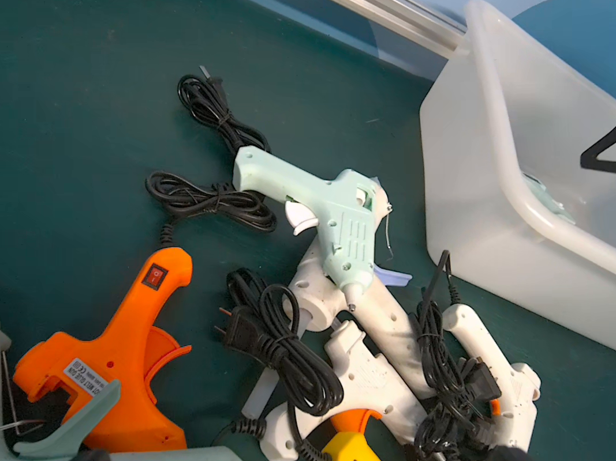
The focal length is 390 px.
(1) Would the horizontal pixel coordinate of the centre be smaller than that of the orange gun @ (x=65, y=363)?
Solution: No
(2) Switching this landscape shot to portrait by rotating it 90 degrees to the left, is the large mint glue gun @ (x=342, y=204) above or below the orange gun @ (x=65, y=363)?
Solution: Above
